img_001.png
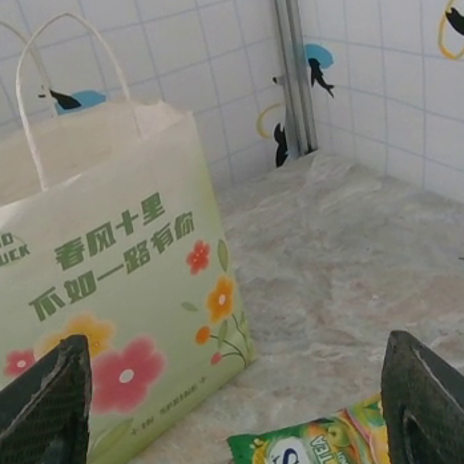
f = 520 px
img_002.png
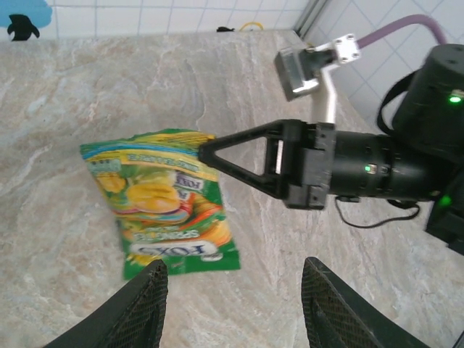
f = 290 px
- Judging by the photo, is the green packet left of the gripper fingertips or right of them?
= left
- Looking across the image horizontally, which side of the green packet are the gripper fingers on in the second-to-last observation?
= left
